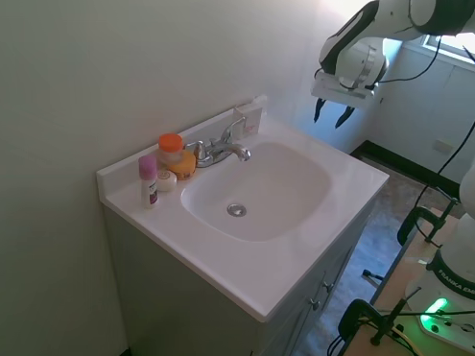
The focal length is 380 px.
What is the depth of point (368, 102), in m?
1.190
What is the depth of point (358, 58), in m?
0.979
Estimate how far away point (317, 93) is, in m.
1.184
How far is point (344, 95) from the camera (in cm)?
118.2
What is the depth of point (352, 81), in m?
1.027
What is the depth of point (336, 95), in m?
1.184
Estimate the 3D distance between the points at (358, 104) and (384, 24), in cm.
39.6
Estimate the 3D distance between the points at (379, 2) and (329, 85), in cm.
35.2
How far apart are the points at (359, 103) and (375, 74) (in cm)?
20.3
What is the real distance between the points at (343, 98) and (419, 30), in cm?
40.8
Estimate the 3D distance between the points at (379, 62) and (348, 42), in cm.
13.3
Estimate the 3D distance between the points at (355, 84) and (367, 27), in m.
0.292
